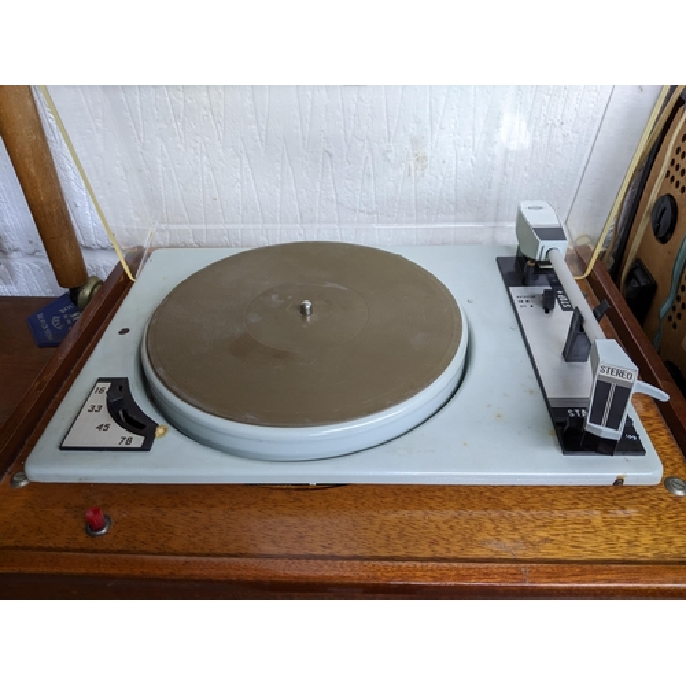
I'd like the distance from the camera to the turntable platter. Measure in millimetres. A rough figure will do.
~625 mm
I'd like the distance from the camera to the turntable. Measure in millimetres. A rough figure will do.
~601 mm
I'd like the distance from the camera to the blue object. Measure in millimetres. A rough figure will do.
~822 mm
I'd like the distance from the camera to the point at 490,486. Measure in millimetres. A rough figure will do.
~569 mm
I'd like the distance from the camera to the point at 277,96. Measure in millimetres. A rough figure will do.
~723 mm
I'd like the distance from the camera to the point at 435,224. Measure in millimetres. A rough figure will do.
~804 mm
